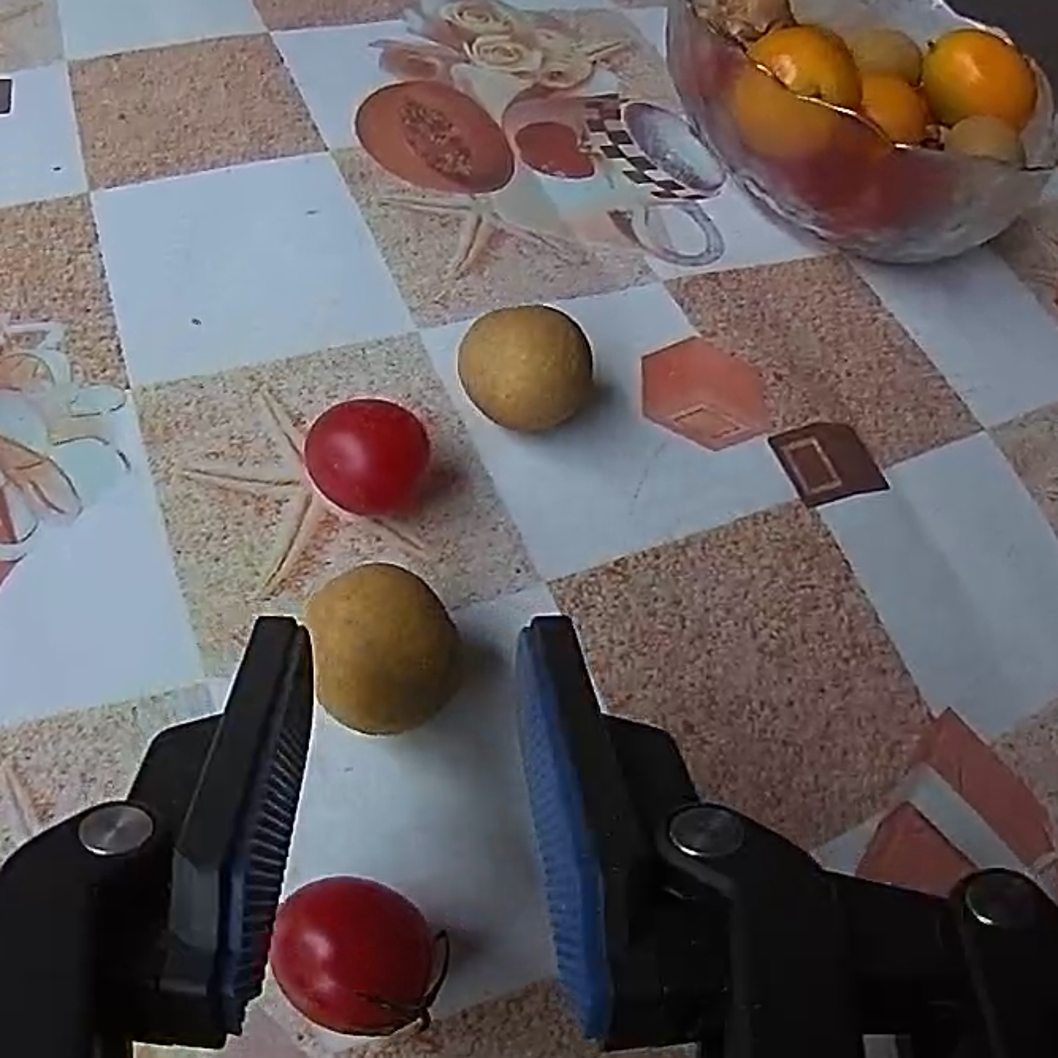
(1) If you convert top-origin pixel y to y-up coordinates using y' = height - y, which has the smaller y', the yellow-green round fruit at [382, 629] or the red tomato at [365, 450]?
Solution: the yellow-green round fruit
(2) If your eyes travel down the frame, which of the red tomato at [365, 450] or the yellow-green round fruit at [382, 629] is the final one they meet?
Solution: the yellow-green round fruit
